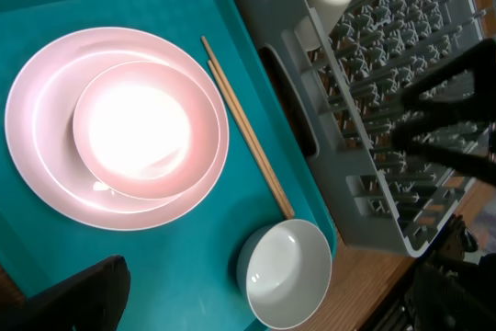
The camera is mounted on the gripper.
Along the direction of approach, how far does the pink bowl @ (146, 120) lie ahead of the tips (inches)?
Approximately 8.3 in.

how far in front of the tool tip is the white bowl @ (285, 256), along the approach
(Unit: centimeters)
Approximately 22.1 cm.

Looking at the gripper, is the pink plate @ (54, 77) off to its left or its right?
Left.

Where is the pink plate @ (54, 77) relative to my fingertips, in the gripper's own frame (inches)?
Left by 7.3 in, up by 1.2 in and forward by 7.3 in.

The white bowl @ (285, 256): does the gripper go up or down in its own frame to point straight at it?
Down.

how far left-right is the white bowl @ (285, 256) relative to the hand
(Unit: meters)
Right by 0.016 m.

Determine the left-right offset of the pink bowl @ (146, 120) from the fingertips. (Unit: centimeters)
Left by 12.4 cm.

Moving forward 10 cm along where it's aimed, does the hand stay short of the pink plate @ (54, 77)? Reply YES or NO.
YES.

